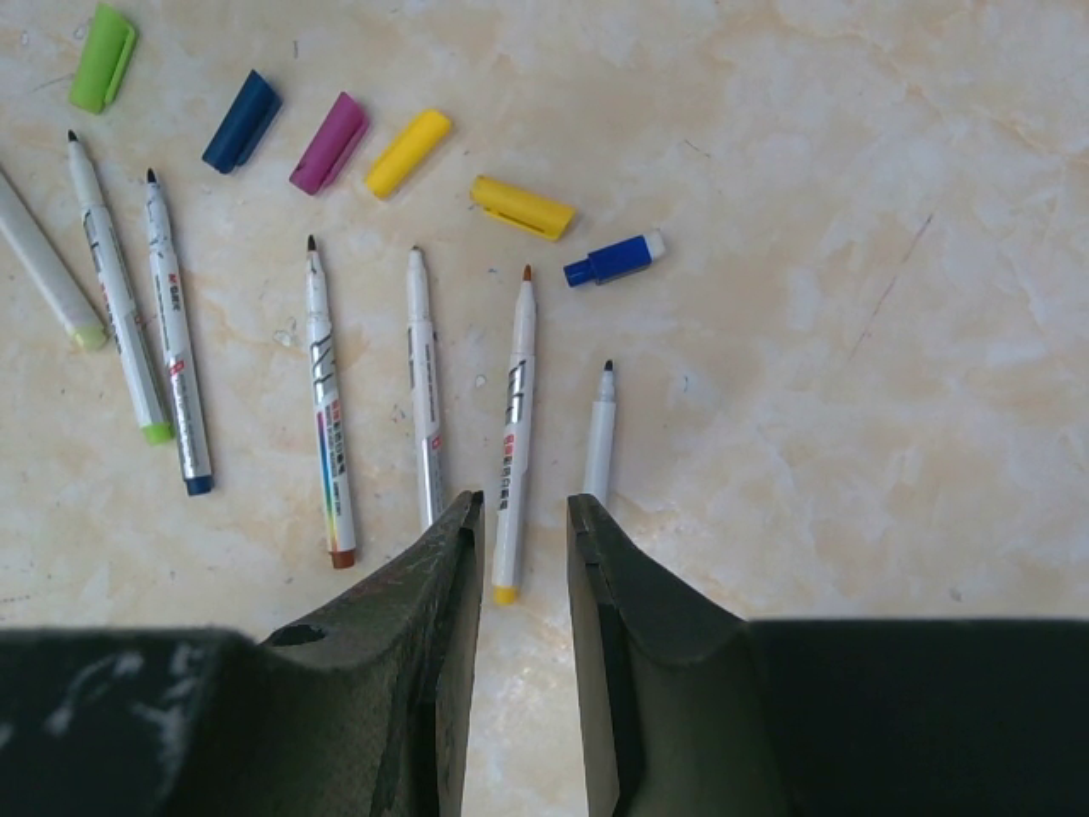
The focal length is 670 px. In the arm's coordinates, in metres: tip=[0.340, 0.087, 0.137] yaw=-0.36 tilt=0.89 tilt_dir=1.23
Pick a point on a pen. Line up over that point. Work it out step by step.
Pen: at (519, 382)
Spot straight below the gripper: (538, 469)
Offset right in the picture ≈ -0.007 m
Offset up in the picture ≈ 0.036 m
Picture right, in the arm's axes = (cos(yaw), sin(yaw)) = (cos(-0.36), sin(-0.36)) = (0.936, -0.352)
Picture up, in the arm's axes = (-sin(yaw), cos(yaw)) = (0.352, 0.936)
Move = offset right * picture right + offset up * picture up = -0.007 * (0.936, -0.352) + 0.036 * (0.352, 0.936) = (0.006, 0.036) m
New position = tip + move = (0.340, 0.087) + (0.006, 0.036) = (0.346, 0.123) m
Distance to move = sqrt(0.006^2 + 0.036^2) = 0.036 m
Lined up before the move (within 0.02 m)? 0.036 >= 0.02, so no
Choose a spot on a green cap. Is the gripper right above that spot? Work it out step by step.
Green cap: at (111, 38)
Spot straight below the gripper: (538, 469)
Offset right in the picture ≈ -0.174 m
Offset up in the picture ≈ 0.174 m
Picture right, in the arm's axes = (cos(yaw), sin(yaw)) = (cos(-0.36), sin(-0.36)) = (0.936, -0.352)
Picture up, in the arm's axes = (-sin(yaw), cos(yaw)) = (0.352, 0.936)
Move = offset right * picture right + offset up * picture up = -0.174 * (0.936, -0.352) + 0.174 * (0.352, 0.936) = (-0.102, 0.224) m
New position = tip + move = (0.340, 0.087) + (-0.102, 0.224) = (0.238, 0.311) m
Distance to move = sqrt((-0.102)^2 + 0.224^2) = 0.246 m
Lined up (within 0.02 m)? 0.246 >= 0.02, so no
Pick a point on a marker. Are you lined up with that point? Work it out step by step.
Marker: at (179, 365)
Spot straight below the gripper: (538, 469)
Offset right in the picture ≈ -0.146 m
Offset up in the picture ≈ 0.041 m
Picture right, in the arm's axes = (cos(yaw), sin(yaw)) = (cos(-0.36), sin(-0.36)) = (0.936, -0.352)
Picture up, in the arm's axes = (-sin(yaw), cos(yaw)) = (0.352, 0.936)
Move = offset right * picture right + offset up * picture up = -0.146 * (0.936, -0.352) + 0.041 * (0.352, 0.936) = (-0.122, 0.090) m
New position = tip + move = (0.340, 0.087) + (-0.122, 0.090) = (0.218, 0.177) m
Distance to move = sqrt((-0.122)^2 + 0.090^2) = 0.152 m
Lined up (within 0.02 m)? 0.152 >= 0.02, so no
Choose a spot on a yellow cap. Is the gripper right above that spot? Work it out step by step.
Yellow cap: at (541, 217)
Spot straight below the gripper: (538, 469)
Offset right in the picture ≈ 0.001 m
Offset up in the picture ≈ 0.100 m
Picture right, in the arm's axes = (cos(yaw), sin(yaw)) = (cos(-0.36), sin(-0.36)) = (0.936, -0.352)
Picture up, in the arm's axes = (-sin(yaw), cos(yaw)) = (0.352, 0.936)
Move = offset right * picture right + offset up * picture up = 0.001 * (0.936, -0.352) + 0.100 * (0.352, 0.936) = (0.036, 0.093) m
New position = tip + move = (0.340, 0.087) + (0.036, 0.093) = (0.376, 0.180) m
Distance to move = sqrt(0.036^2 + 0.093^2) = 0.100 m
Lined up (within 0.02 m)? 0.100 >= 0.02, so no
